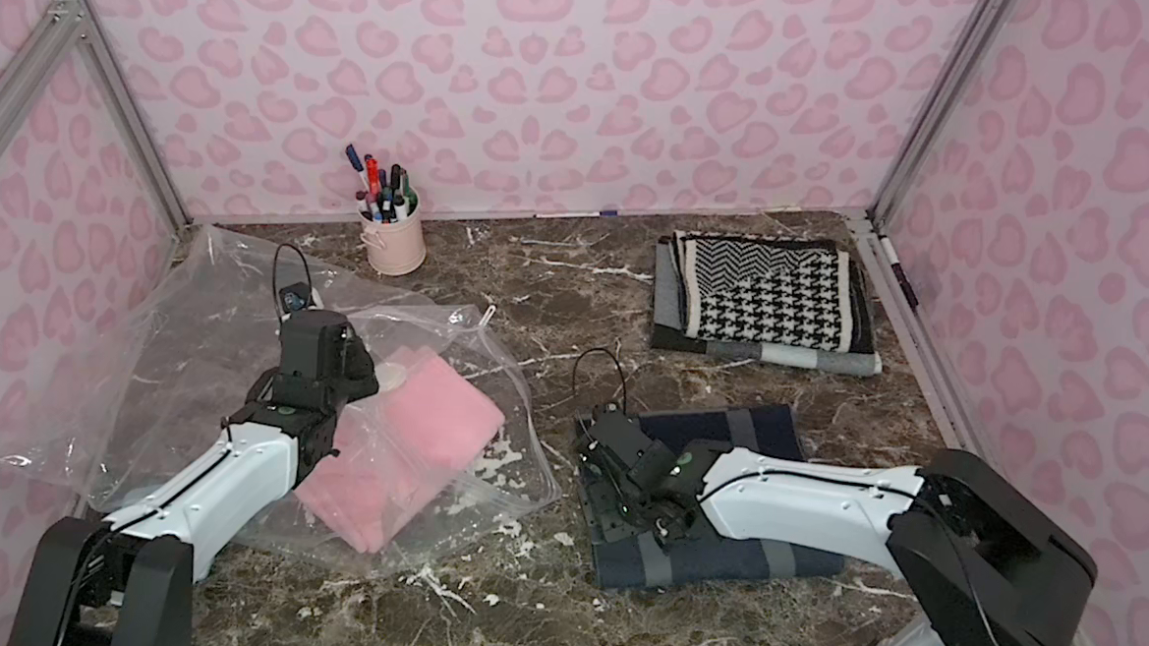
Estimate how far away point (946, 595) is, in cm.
45.2
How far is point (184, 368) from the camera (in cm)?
105.3
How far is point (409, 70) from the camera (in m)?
1.070
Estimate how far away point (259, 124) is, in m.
1.134
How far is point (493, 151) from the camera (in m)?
1.179
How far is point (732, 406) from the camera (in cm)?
99.8
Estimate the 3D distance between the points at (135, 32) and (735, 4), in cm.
81.9
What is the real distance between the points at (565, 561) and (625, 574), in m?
0.074
